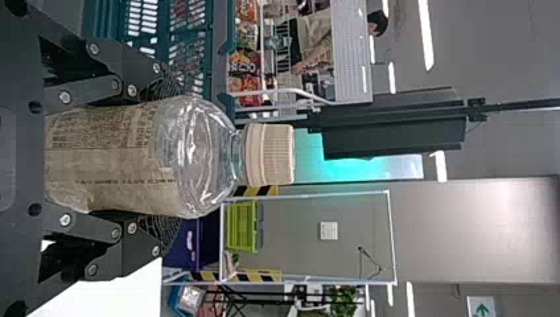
From this vantage point, how far off is the basket located at (192, 46), in feet? Number only. 1.8
Give the depth of pixel (271, 27) relative to the camera. In feet, please. Number only. 4.7
How far does pixel (486, 38) lie from the point of view of this shot, in feet? Number only. 9.2
What's the range from the camera to pixel (468, 49), in feet? Number only. 10.2
Looking at this photo, what's the depth of pixel (334, 225), in feet? Number only. 7.0
